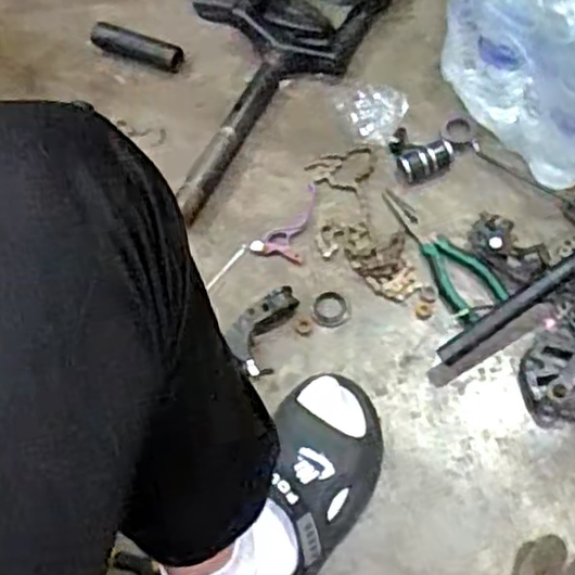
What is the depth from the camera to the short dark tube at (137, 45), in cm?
96.5
